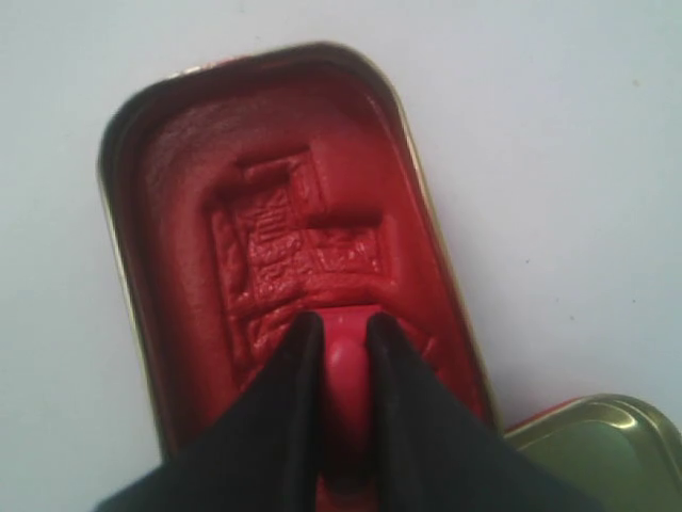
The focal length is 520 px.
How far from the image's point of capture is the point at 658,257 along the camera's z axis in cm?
16.5

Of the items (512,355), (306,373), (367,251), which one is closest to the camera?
(306,373)

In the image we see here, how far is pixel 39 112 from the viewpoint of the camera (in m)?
0.16

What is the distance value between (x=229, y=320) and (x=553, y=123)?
116mm

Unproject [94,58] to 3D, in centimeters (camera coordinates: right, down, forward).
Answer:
(-7.4, -5.2, 15.9)

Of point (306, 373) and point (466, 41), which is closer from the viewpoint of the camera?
point (306, 373)

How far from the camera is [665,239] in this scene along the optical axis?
0.543 feet

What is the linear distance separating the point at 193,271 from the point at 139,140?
0.120 feet

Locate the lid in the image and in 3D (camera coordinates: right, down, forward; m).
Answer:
(607,447), at (0.080, 0.064, 0.158)

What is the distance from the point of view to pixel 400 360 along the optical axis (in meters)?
0.10

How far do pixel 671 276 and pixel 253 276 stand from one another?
0.425ft

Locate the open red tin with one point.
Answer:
(139, 319)

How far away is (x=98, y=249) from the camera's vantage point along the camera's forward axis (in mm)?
155

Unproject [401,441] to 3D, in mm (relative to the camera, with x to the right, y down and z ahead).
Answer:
(8, 28, 71)

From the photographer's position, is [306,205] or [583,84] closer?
[306,205]

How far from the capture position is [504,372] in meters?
0.16

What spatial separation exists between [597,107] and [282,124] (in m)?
0.10

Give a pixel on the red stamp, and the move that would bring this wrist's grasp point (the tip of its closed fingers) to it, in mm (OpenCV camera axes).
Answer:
(345, 362), offset (0, -9, -22)

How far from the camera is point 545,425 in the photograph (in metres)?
0.15

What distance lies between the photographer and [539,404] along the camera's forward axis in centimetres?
15.8
